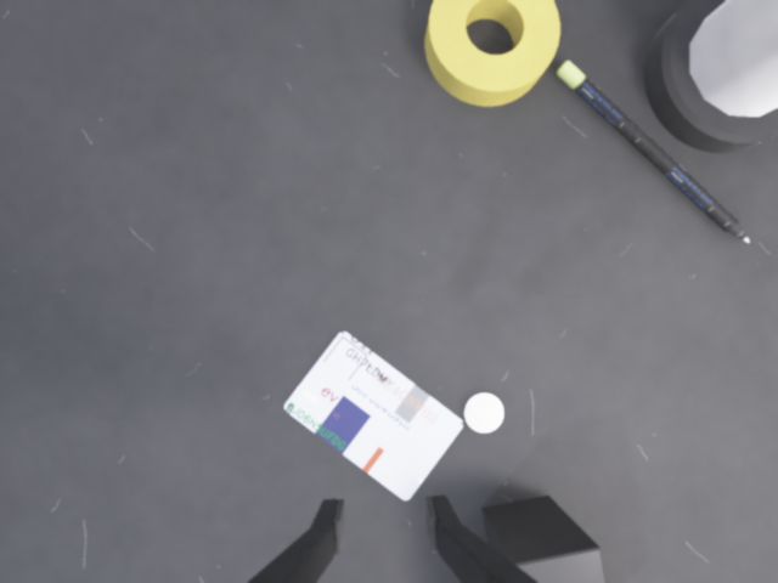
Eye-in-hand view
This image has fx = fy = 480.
planar fingertip move to the card: Left by 0.5 cm and up by 0.7 cm.
Vertical direction from the gripper axis to the pen in wrist view: Up.
the pen sideways correction: Right by 15.1 cm.
hand-cam up/down offset from the gripper axis to the coin: Up by 0.9 cm.
TCP to the coin along tool axis: 9.9 cm.
finger alignment to the roll of tape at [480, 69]: Right by 5.2 cm and up by 19.5 cm.
